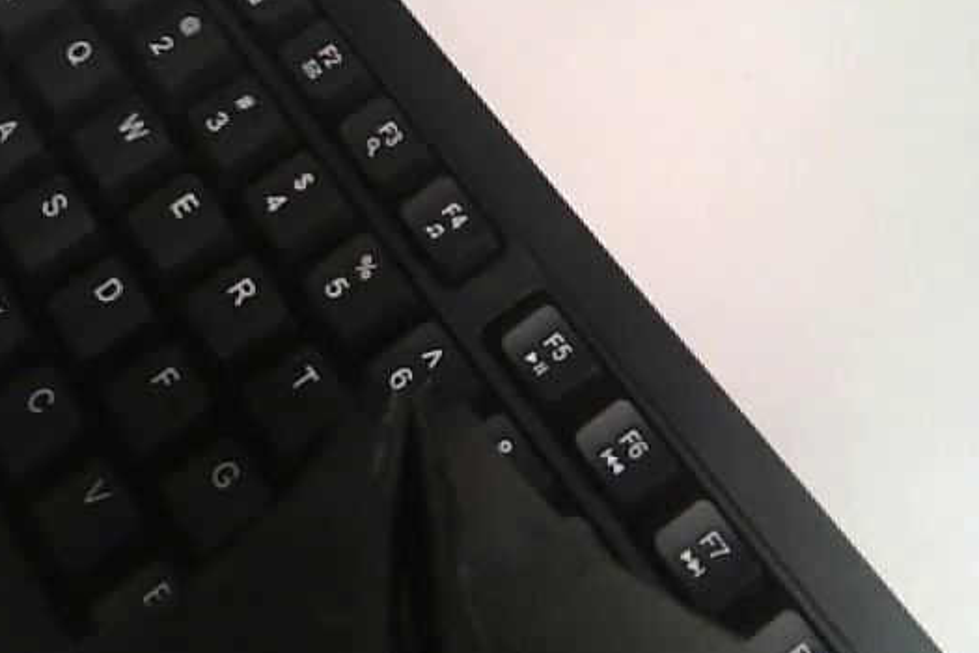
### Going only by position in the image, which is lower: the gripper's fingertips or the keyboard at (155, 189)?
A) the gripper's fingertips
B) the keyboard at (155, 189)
A)

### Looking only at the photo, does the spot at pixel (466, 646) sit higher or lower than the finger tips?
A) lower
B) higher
A)

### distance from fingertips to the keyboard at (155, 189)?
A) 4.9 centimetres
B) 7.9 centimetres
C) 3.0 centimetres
B)

